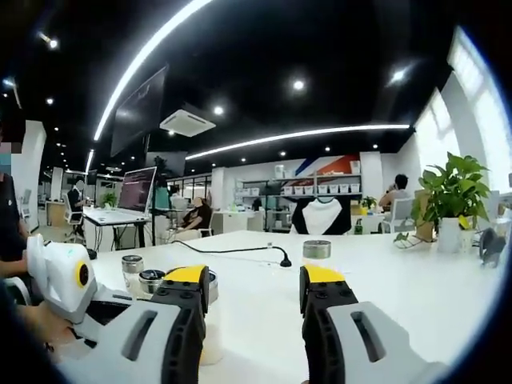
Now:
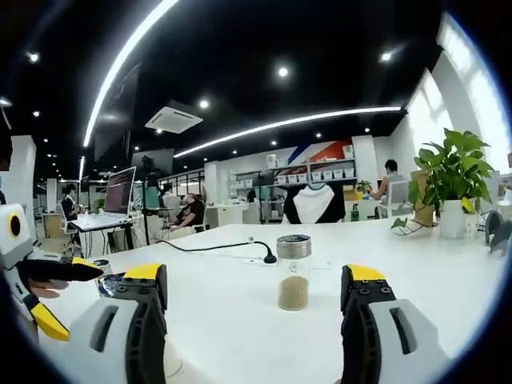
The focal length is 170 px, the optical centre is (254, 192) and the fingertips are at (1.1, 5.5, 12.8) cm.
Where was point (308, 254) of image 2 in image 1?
[328, 256]
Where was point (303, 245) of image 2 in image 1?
[324, 248]
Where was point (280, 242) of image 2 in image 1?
[307, 244]
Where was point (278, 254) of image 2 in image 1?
[303, 256]
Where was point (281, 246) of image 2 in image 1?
[307, 248]
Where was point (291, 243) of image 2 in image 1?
[316, 246]
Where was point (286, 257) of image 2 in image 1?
[311, 257]
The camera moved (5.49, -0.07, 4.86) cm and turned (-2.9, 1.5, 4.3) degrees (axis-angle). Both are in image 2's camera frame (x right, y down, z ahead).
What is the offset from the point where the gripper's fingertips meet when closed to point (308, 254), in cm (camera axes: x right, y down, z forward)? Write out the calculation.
In image 1: (328, 256)
Lens distortion: too large to triangulate
Depth: about 23.1 cm
Right of the camera: about 8.1 cm
Down from the camera: about 9.1 cm
From the fingertips = (right, down, depth) - fingertips = (8.1, 9.1, 23.1) - (1.1, 5.5, 12.8) = (7.0, 3.6, 10.3) cm
Would closing now pinch that exact spot? no
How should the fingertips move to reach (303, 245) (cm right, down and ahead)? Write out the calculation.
In image 1: (324, 248)
Lens distortion: too large to triangulate
Depth: about 22.8 cm
Right of the camera: about 7.0 cm
Down from the camera: about 7.6 cm
From the fingertips = (right, down, depth) - fingertips = (7.0, 7.6, 22.8) - (1.1, 5.5, 12.8) = (5.9, 2.1, 10.0) cm
Would closing now pinch that exact spot? no
